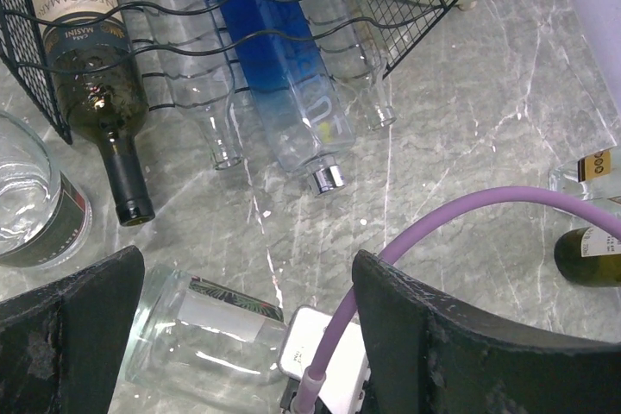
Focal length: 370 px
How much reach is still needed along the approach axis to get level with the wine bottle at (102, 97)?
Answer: 7.2 inches in the pointing direction.
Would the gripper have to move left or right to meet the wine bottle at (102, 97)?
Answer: Hmm, left.
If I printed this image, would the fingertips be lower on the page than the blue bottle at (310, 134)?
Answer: Yes.
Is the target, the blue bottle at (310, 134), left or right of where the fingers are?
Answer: Right, that's it.
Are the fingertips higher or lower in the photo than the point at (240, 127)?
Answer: In the photo, the fingertips appear lower than the point at (240, 127).
